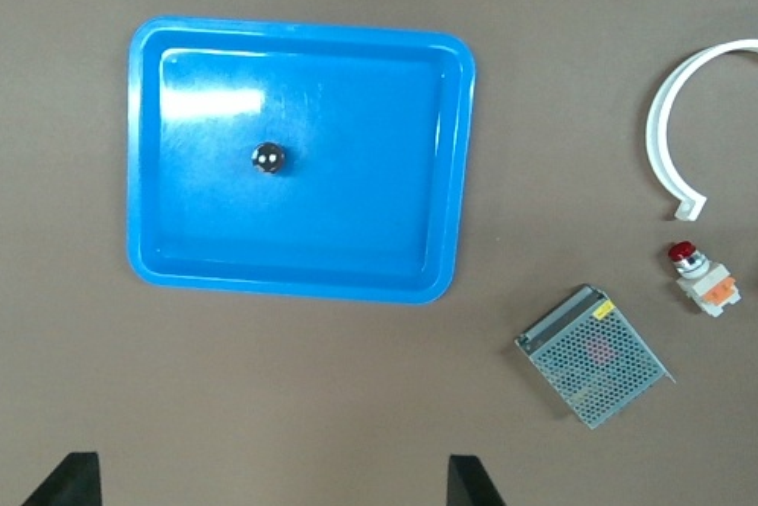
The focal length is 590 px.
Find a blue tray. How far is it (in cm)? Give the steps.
Pixel: (344, 208)
Edges: (128, 148), (465, 170)
Size in the image = sqrt((465 - 128)^2 + (170 - 148)^2) = 338 px
Physical size ≈ 33.4 cm
Distance from the camera = focal length * physical size / size in the image = 590 * 33.4 / 338 = 58.3 cm
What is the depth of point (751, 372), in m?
0.641
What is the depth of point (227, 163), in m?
0.612
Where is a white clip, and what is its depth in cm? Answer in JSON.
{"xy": [693, 66], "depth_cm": 56.1}
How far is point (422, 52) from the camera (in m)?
0.570
